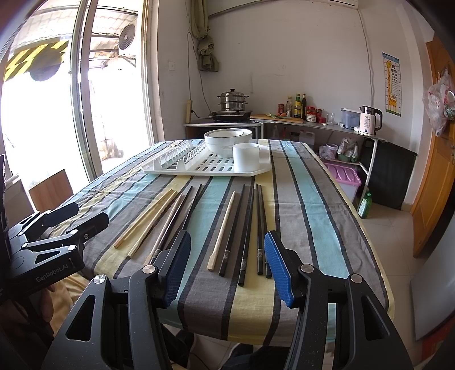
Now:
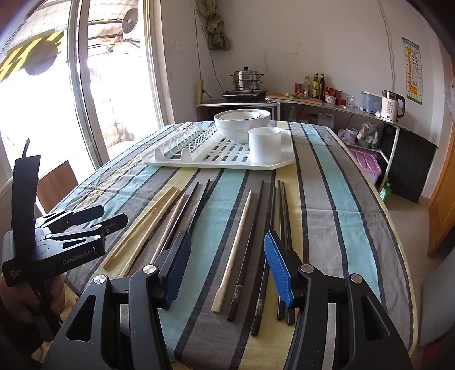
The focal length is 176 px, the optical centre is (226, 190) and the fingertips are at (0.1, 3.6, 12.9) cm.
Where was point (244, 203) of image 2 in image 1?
[229, 200]
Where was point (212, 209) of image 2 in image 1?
[204, 204]
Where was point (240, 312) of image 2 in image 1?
[229, 269]
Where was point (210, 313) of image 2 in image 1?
[205, 271]
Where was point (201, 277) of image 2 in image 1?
[198, 248]
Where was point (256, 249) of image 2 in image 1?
[239, 228]
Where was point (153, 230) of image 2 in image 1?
[156, 219]
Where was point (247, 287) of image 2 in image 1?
[233, 252]
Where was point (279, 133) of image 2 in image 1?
[258, 148]
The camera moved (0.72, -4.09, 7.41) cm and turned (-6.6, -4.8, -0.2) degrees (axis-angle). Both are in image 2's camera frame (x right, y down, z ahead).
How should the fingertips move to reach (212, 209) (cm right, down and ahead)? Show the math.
Same point in image 1: (204, 204)
Lens distortion: small
Corrected for the turn = (204, 204) rotated by (6.6, 4.8, 0.2) degrees = (219, 184)
Disparity in y = 184 - 209 = -25 px
Pixels from centre = 184 - 190 = -6 px
Depth = (focal length · move down - pixels from centre · move ahead) / disparity = (176 · (-4.09) - (-6) · 7.41) / (-25) = (-719.84 - (-44.46)) / (-25) = -675.38 / (-25) = 27.0 cm
Right of the camera = (x - centre x) · depth / focal length = (212 - 226) · 27.0 / 176 = -2.1 cm
Down from the camera = (y - centre y) · depth / focal length = (209 - 190) · 27.0 / 176 = 2.9 cm
Offset = (right, down, depth) - fingertips = (-2.1, 2.9, 27.0) - (0.1, 3.6, 12.9) = (-2.2, -0.7, 14.1) cm
Between the fingers? no
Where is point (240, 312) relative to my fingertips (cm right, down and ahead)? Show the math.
Same point in image 1: (229, 269)
Lens distortion: too large to triangulate
Depth ≈ 13.6 cm
Right of the camera ≈ 1.3 cm
Down from the camera ≈ 11.4 cm
Offset = (right, down, depth) - fingertips = (1.3, 11.4, 13.6) - (0.1, 3.6, 12.9) = (1.2, 7.8, 0.7) cm
Between the fingers? no
